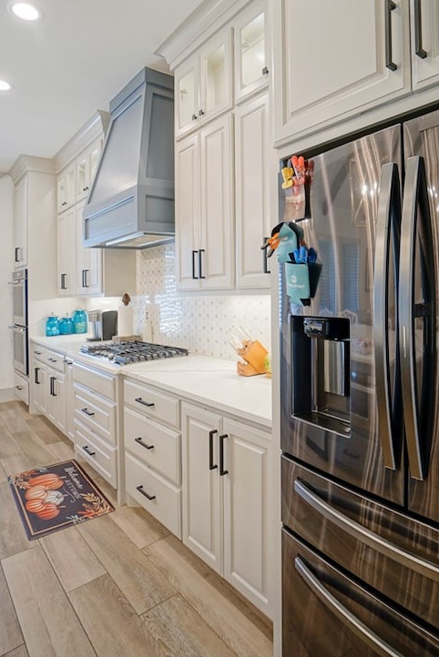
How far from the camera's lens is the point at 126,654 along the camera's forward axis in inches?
68.2

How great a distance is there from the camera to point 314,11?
1083 millimetres

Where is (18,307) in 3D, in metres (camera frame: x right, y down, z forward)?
(-2.38, -0.28, 4.94)

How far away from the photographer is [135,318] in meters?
3.93

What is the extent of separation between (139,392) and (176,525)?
717 mm

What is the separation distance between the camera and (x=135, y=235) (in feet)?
8.99

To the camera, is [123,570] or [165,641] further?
[123,570]

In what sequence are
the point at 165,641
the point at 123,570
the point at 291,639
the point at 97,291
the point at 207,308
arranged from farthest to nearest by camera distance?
the point at 97,291, the point at 207,308, the point at 123,570, the point at 165,641, the point at 291,639

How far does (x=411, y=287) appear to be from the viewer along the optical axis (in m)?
0.87

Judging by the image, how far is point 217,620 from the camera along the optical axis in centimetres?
186

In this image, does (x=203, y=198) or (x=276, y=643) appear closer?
(x=276, y=643)

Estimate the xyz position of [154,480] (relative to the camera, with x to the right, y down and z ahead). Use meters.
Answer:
(-0.36, 0.83, 2.38)

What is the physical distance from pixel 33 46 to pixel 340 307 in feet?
8.46

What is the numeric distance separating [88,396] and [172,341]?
0.75m

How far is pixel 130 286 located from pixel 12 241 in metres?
2.41

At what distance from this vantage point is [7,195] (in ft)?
17.1

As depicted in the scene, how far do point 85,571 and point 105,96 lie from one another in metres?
3.17

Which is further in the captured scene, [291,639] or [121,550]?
[121,550]

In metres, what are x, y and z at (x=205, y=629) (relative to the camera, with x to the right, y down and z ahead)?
(-0.05, 1.23, 1.82)

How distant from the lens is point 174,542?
7.78 ft

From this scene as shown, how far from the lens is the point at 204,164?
88.4 inches

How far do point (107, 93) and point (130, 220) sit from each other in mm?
1213

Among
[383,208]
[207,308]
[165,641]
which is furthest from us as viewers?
[207,308]
